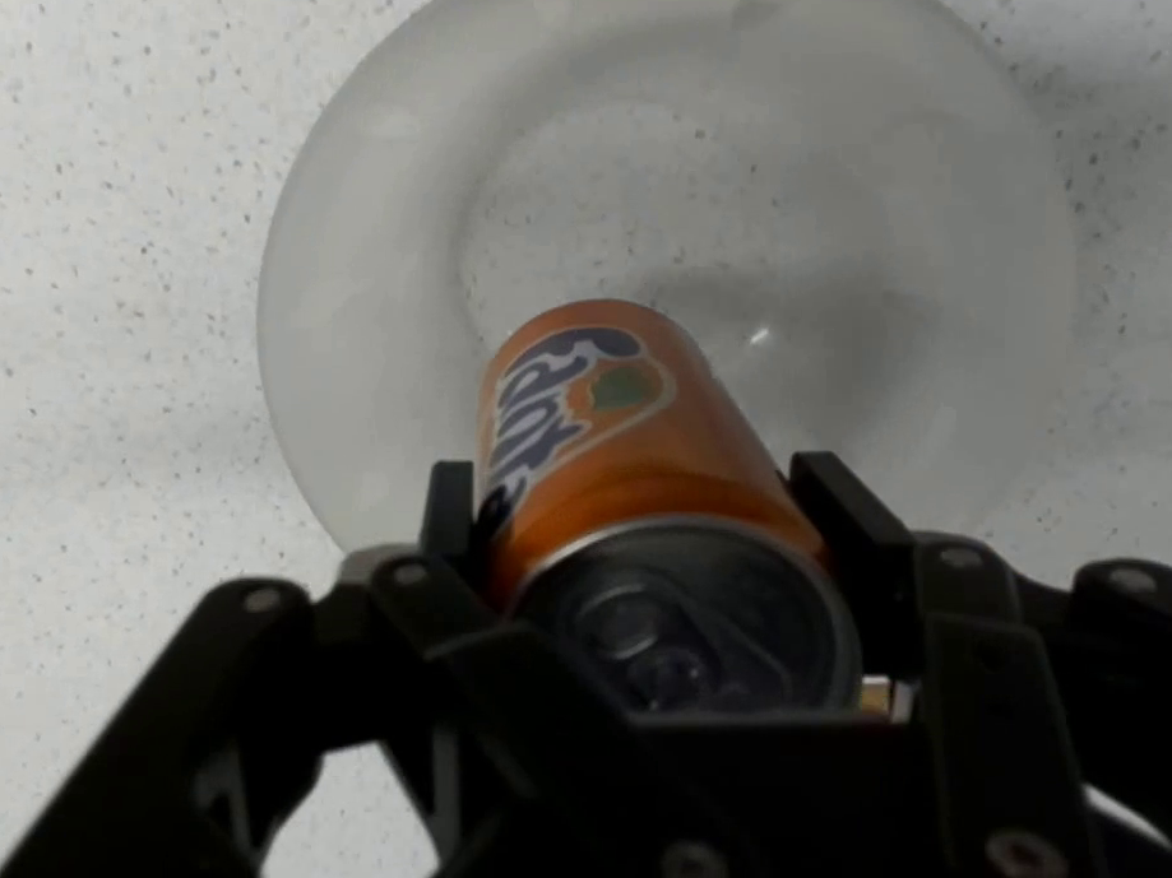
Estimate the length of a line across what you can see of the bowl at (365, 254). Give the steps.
True size ≈ 19.9 cm
Edge pixels: (263, 260), (1071, 237)
Apparent size = √((1071 - 263)² + (260 - 237)²) = 808 px
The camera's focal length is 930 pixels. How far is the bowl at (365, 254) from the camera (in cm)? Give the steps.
Depth = focal length · true size / apparent size = 930 · 19.9 / 808 = 22.9 cm
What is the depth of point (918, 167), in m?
0.249
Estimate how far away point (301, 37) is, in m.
0.289
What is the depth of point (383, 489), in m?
0.261
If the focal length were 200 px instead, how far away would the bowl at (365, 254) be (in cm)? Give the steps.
Depth = focal length · true size / apparent size = 200 · 19.9 / 808 = 4.9 cm
